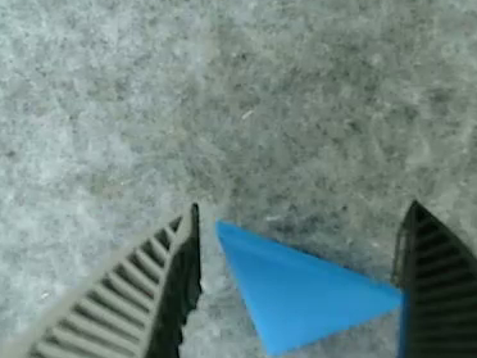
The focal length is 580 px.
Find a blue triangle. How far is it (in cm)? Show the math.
Position in the image: (301, 298)
Edge pixels: (274, 354), (311, 257)
Span in pixels = √((311 − 274)² + (354 − 257)²) = 104 px
Physical span ≈ 2.4 cm
Depth = focal length × physical span ÷ span in pixels = 580 × 2.4 ÷ 104 = 13.4 cm
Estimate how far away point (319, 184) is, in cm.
13.7
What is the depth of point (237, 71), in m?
0.14
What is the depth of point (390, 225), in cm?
13.8
